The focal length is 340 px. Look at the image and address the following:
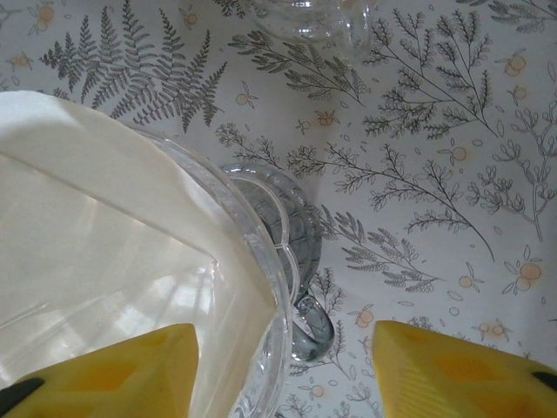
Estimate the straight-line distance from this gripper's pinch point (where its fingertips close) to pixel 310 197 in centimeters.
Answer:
16.5

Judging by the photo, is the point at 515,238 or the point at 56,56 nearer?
the point at 515,238

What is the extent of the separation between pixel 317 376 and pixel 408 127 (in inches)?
7.70

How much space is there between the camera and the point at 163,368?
2.73 inches

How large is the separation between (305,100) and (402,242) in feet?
0.406

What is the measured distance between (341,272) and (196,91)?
17.5 cm

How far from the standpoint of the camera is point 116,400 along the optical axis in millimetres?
57

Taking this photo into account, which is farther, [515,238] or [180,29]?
[180,29]

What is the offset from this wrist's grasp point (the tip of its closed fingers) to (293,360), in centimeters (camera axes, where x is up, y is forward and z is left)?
(-8.1, 16.6, -0.8)

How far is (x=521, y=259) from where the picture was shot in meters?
0.231

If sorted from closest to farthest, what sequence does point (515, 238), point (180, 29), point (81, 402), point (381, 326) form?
point (81, 402) → point (381, 326) → point (515, 238) → point (180, 29)

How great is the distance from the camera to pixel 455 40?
9.06 inches

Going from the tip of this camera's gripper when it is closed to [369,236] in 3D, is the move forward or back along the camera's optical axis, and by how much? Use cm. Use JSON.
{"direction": "forward", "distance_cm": 15.2}

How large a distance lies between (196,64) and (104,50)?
0.079 m

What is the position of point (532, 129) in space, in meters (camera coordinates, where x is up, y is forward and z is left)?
(0.053, 0.226, -0.169)

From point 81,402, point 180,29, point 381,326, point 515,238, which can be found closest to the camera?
point 81,402

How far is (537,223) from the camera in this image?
0.228 meters

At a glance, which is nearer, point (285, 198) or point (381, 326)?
point (381, 326)

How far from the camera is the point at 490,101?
22.9cm

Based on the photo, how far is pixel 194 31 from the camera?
257 mm

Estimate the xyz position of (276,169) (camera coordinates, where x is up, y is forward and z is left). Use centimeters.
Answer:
(2.9, 25.3, 0.4)

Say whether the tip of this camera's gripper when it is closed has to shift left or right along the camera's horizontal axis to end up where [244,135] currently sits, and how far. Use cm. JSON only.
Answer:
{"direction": "left", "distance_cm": 2.8}

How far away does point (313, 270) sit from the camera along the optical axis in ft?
0.825

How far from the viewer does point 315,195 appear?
9.84 inches

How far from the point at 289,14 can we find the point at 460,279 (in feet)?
0.743

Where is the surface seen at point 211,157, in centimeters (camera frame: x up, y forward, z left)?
(3.9, 26.0, 5.4)

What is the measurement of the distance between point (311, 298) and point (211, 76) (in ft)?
0.600
